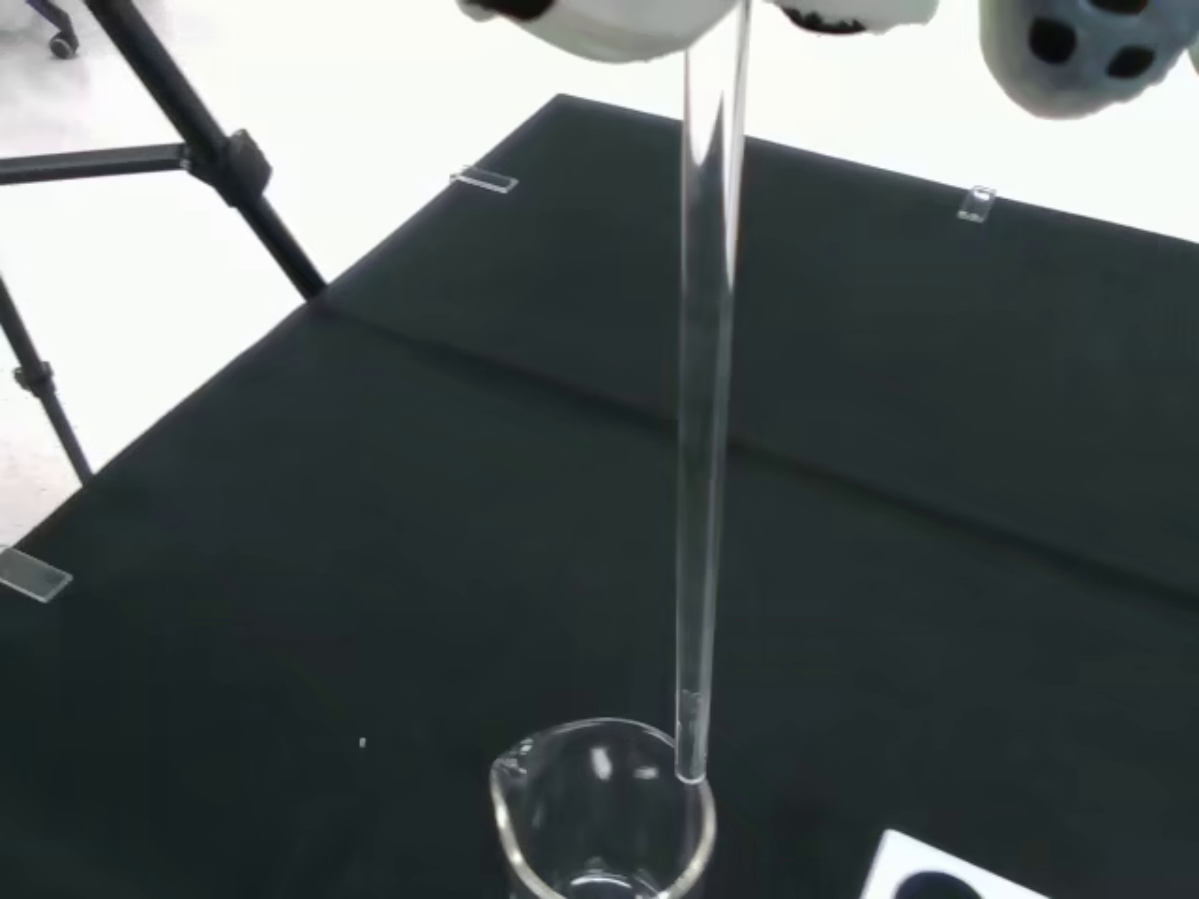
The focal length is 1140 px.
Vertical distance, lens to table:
42.3 centimeters
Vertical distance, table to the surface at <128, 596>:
0.0 centimeters
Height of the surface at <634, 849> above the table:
3.6 centimeters
